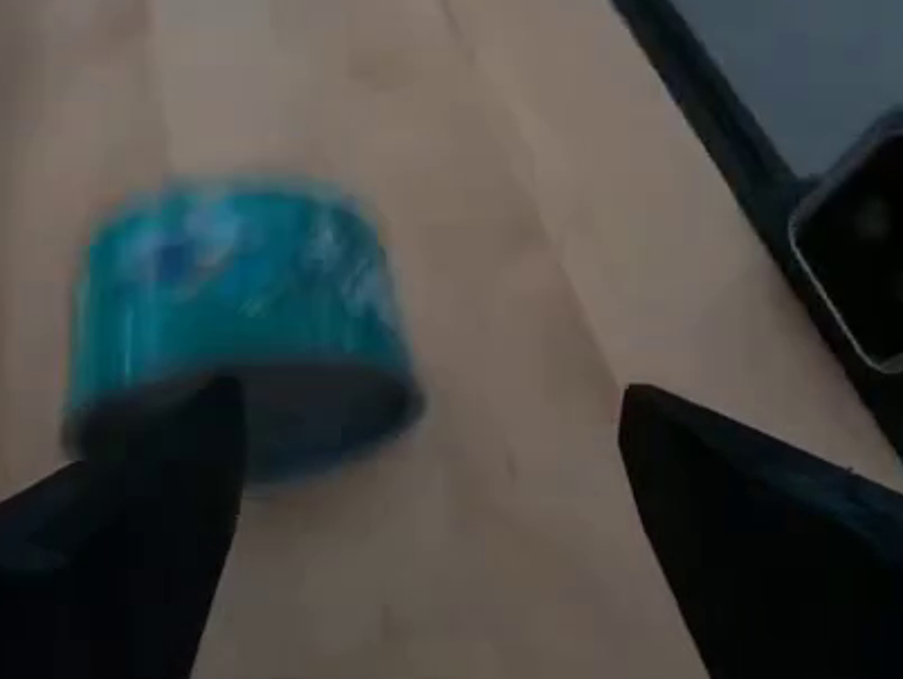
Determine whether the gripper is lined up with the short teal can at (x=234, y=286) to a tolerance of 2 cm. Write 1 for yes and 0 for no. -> 0
